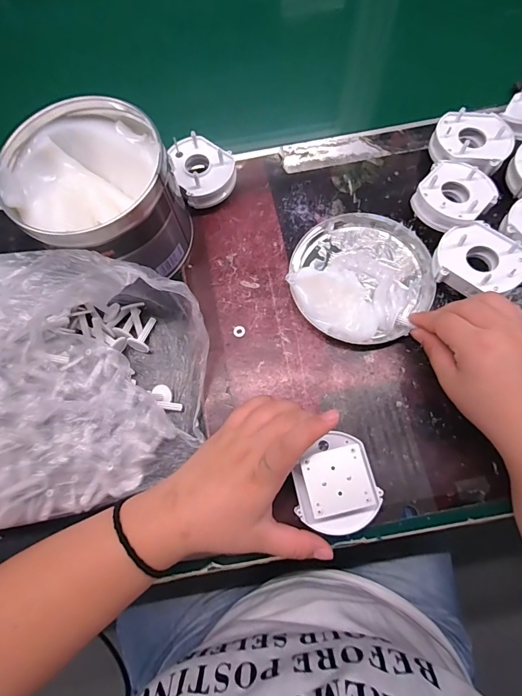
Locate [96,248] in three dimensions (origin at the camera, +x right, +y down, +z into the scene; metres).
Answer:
(-0.124, -0.075, 0.279)

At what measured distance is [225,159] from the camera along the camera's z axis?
36.2 centimetres

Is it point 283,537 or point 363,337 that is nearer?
point 283,537

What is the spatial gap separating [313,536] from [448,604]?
30.7cm

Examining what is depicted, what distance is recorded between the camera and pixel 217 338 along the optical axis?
0.343m

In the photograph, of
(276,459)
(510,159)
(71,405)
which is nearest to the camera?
(276,459)

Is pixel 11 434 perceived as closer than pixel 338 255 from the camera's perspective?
Yes

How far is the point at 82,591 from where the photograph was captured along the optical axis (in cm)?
24.7

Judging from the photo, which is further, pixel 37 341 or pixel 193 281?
pixel 193 281

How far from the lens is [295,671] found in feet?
0.806

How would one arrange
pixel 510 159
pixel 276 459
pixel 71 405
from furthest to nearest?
pixel 510 159 → pixel 71 405 → pixel 276 459

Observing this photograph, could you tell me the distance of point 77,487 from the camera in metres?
0.291

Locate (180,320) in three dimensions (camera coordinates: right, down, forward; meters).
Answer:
(-0.073, -0.025, 0.336)

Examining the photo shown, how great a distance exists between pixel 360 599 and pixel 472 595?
580mm

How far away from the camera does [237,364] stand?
0.332 m

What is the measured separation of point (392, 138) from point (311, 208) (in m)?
0.125

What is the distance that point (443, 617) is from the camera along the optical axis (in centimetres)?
42.6

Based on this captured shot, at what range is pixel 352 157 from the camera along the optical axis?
39.3cm

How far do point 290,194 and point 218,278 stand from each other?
0.118 metres

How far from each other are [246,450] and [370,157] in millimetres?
327

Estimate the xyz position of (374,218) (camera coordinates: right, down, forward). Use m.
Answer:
(0.110, -0.125, 0.360)

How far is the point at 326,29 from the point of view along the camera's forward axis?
731mm

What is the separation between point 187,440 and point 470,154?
0.364m
